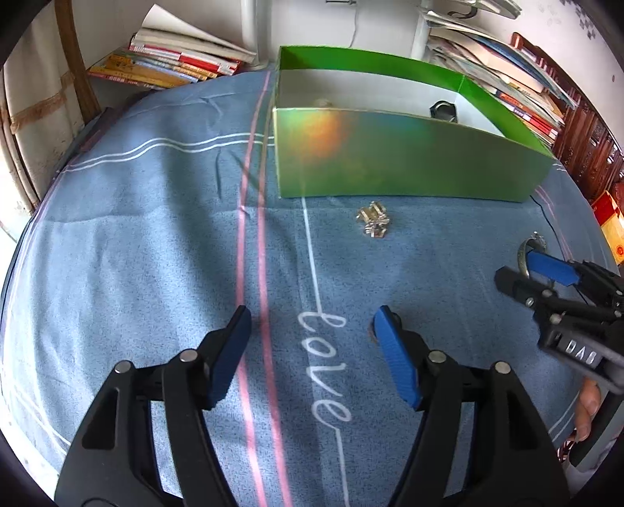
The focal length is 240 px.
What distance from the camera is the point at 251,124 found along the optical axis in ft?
0.75

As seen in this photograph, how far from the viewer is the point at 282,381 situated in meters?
0.11

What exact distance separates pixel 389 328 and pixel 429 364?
0.097ft

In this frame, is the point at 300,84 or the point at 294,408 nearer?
the point at 294,408

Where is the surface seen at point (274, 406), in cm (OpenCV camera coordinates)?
(-1.9, 8.1, 10.2)

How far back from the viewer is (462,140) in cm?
12.9

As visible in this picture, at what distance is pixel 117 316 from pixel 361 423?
167 millimetres

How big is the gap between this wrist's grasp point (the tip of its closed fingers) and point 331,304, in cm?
1.3

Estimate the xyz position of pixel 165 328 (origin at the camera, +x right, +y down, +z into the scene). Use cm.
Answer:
(-8.8, 4.9, 12.0)

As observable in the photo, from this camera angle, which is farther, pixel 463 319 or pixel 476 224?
pixel 476 224

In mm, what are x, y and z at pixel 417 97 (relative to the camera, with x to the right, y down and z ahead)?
(156, -222, 279)

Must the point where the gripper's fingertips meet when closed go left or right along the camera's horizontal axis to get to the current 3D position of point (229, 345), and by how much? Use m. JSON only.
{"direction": "left", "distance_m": 0.031}

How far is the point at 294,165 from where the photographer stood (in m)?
0.15

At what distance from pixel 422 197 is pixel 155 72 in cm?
46.0

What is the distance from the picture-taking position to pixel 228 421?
0.10m

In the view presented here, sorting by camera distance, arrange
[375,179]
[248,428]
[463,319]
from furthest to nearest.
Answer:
[375,179] → [463,319] → [248,428]

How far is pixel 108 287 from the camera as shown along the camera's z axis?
0.424ft

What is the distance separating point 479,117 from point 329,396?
1.213 feet

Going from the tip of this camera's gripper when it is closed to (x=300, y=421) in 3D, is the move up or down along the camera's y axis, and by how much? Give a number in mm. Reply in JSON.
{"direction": "down", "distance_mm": 54}

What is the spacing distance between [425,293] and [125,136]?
0.40m

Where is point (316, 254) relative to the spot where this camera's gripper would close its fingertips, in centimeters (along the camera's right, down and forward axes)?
(0.3, -3.1, 2.1)

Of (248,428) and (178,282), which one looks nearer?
(248,428)

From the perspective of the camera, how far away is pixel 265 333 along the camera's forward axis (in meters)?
0.12

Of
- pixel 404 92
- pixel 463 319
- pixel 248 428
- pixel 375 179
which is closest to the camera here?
pixel 248 428

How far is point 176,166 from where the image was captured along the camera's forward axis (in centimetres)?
18.8

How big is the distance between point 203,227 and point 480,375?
17.8 cm

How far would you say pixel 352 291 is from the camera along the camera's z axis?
0.457ft
